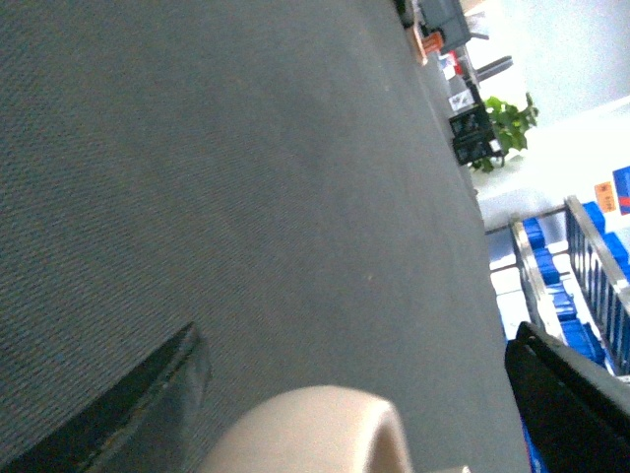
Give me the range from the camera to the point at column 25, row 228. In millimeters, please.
approximately 113 mm
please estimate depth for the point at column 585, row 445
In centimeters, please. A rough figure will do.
approximately 7 cm
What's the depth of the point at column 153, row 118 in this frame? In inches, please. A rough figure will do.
approximately 7 in
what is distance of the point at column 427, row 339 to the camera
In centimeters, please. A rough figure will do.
approximately 41 cm
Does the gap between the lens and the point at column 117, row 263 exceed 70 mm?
yes
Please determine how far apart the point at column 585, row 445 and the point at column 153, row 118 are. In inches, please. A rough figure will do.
approximately 7 in
